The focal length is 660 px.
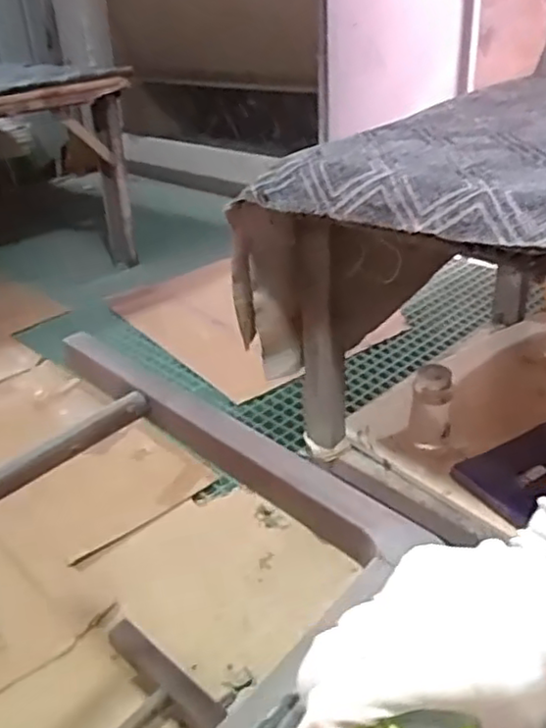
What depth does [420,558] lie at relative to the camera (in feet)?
1.206

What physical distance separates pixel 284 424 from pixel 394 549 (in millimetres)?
1262

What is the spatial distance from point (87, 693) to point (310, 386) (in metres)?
0.705

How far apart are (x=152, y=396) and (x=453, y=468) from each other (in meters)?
0.763

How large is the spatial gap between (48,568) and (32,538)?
93 millimetres

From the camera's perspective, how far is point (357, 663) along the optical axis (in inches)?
12.49

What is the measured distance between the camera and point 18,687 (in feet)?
3.800

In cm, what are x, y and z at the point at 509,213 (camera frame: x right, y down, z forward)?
(30.5, -19.5, 86.1)

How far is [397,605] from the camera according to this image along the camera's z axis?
1.138ft

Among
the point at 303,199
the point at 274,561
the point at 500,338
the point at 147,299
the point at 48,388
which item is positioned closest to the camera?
the point at 303,199

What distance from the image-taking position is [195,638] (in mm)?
1211

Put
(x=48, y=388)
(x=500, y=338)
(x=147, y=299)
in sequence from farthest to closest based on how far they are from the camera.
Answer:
(x=147, y=299)
(x=48, y=388)
(x=500, y=338)

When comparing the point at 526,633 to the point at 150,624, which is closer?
the point at 526,633

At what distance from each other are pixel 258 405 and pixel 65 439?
3.948 ft

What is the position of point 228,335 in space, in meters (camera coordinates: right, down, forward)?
(-0.157, -0.103, 2.344)

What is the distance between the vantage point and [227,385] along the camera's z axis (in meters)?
2.205

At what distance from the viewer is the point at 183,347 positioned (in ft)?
7.477

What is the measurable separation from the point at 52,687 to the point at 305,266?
34.72 inches

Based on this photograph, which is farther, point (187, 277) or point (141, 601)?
point (187, 277)

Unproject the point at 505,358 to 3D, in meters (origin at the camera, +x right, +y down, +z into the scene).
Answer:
(0.544, -0.013, 1.567)

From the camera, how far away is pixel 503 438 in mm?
1358

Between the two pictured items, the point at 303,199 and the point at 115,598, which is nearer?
the point at 303,199

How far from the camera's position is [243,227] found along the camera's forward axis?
4.021 feet
